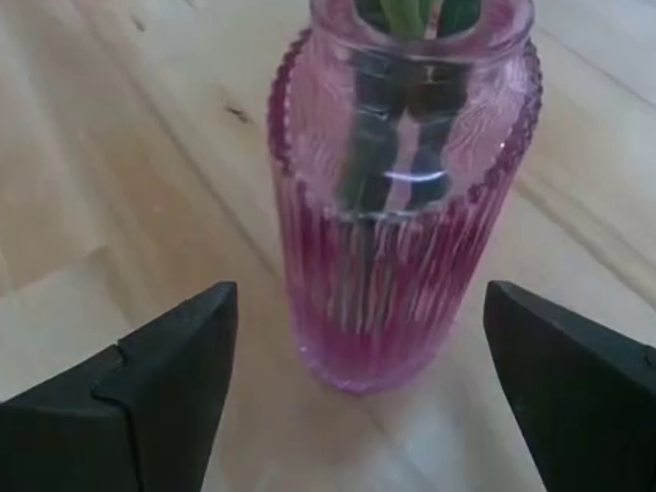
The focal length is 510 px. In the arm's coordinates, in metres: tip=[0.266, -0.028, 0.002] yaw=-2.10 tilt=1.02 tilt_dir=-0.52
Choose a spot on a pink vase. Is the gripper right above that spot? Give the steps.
Pink vase: at (407, 177)
Where the gripper would land: (362, 298)
Offset right in the image: about 0.004 m
Offset up in the image: about -0.002 m
Image right, in the arm's axes = (cos(yaw), sin(yaw)) = (cos(-2.10), sin(-2.10)) = (-0.505, -0.863)
Image up, in the arm's axes = (-sin(yaw), cos(yaw)) = (0.863, -0.505)
Move = offset right * image right + offset up * image up = 0.004 * (-0.505, -0.863) + (-0.002) * (0.863, -0.505) = (-0.004, -0.002) m
Goal = tip + move = (0.266, -0.028) + (-0.004, -0.002) = (0.262, -0.030) m
Length of the move = sqrt((-0.004)^2 + (-0.002)^2) = 0.004 m
Lined up (within 0.02 m)? 0.004 < 0.02, so yes
